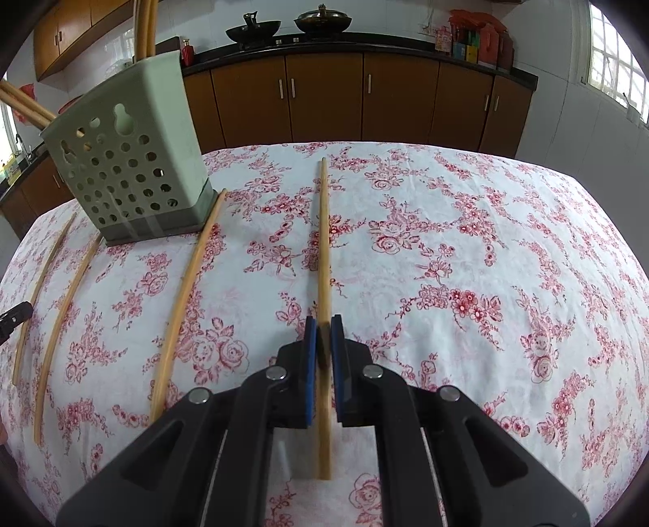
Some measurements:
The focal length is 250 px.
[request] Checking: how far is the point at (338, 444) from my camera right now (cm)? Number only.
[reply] 9.1
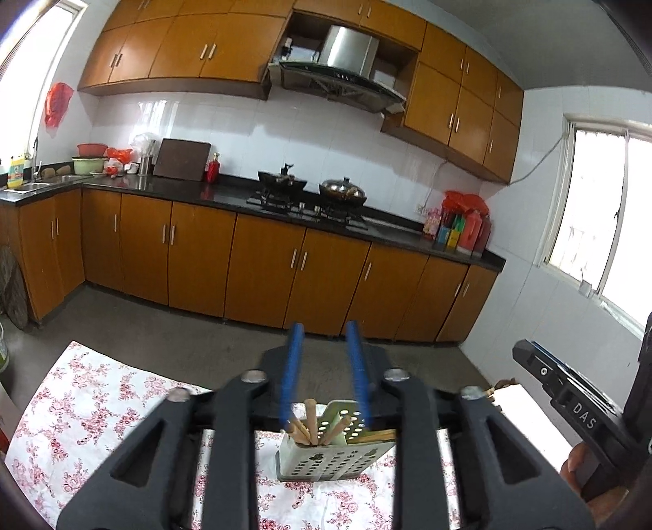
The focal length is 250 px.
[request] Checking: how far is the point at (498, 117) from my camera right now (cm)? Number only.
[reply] 137.9
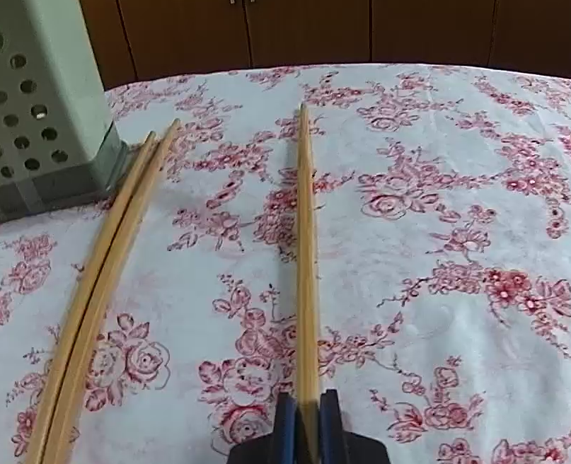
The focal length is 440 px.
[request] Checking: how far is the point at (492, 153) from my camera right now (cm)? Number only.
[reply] 22.4
